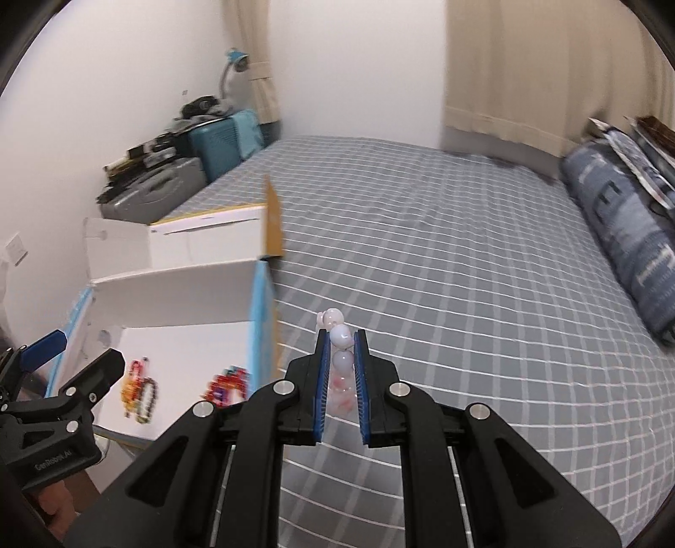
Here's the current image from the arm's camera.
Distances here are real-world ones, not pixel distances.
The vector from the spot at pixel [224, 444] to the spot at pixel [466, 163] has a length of 1133 mm.
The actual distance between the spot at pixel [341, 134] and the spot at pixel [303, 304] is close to 1043 mm.
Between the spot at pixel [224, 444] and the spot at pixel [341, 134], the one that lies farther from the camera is the spot at pixel [341, 134].
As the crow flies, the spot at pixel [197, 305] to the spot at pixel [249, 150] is 1029 mm.
